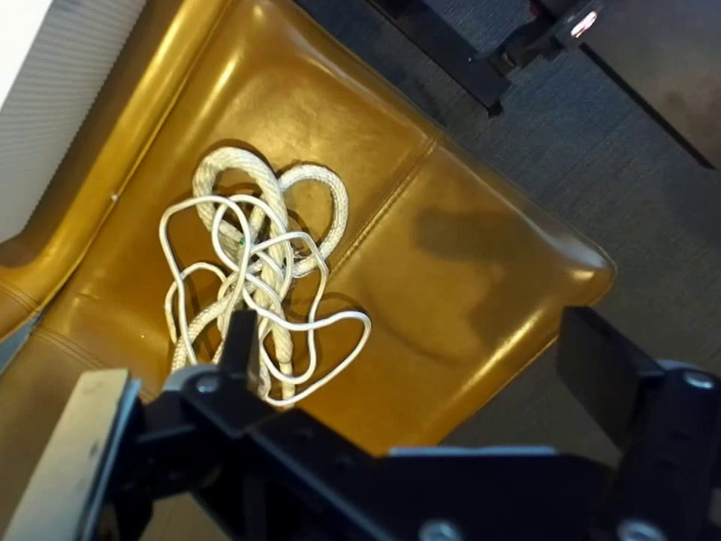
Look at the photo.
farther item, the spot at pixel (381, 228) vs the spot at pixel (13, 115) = the spot at pixel (381, 228)
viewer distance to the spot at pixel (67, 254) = 0.540 metres
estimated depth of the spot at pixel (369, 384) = 0.597 metres
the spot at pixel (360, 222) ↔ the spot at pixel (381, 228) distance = 0.022 metres
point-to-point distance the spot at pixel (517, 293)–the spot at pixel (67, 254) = 0.463 metres
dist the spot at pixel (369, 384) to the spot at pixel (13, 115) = 0.413 metres
